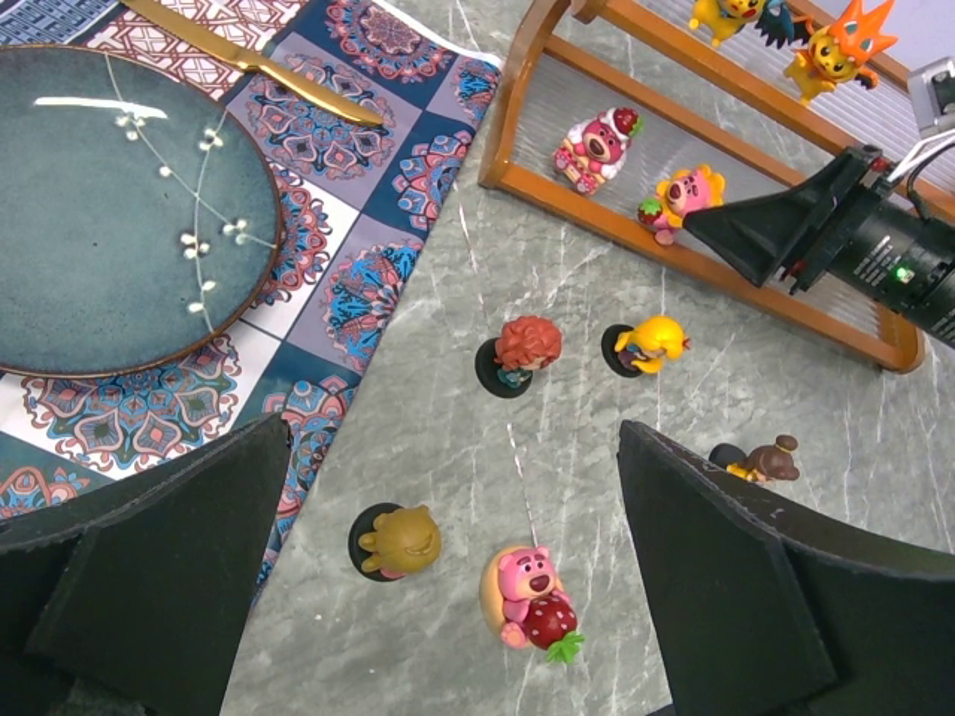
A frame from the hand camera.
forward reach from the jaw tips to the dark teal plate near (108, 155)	0.24 meters
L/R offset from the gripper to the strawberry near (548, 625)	right 0.05 meters
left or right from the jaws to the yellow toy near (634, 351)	right
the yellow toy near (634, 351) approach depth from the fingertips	0.22 meters
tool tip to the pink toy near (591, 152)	0.37 meters
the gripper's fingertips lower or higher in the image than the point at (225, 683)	higher
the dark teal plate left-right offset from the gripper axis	left 0.22 meters
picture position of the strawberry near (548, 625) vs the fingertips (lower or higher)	lower
